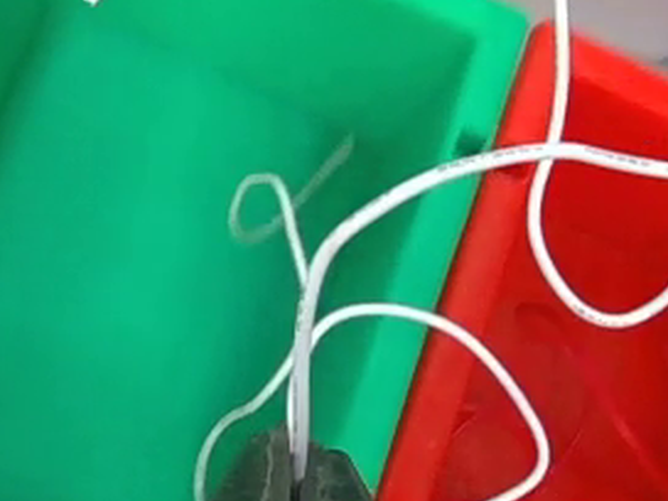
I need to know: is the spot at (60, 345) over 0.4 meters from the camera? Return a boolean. False
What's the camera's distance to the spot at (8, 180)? 0.279 meters.
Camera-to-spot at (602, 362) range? Around 0.308 meters.
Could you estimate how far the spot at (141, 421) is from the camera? The depth is 0.274 meters.
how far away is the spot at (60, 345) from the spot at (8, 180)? approx 0.045 meters
